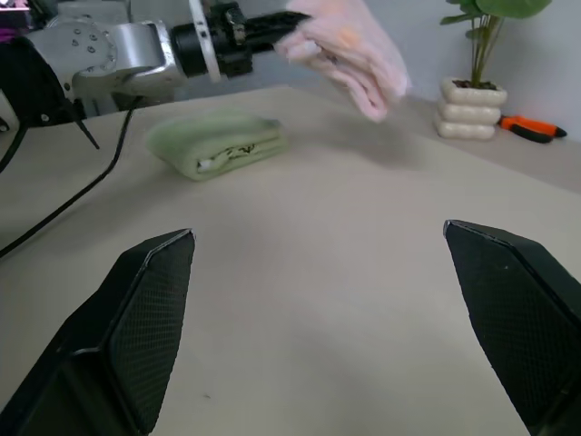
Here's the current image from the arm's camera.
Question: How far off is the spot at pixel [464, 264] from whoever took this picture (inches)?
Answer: 3.6 inches

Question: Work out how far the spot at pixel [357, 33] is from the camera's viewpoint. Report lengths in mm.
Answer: 352 millimetres

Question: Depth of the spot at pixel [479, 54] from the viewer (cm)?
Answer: 55.2 centimetres

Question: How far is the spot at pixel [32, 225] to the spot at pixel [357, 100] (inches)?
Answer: 14.3 inches

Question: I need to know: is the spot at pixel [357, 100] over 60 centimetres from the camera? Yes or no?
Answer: no

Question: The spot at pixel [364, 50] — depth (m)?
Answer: 0.354 metres

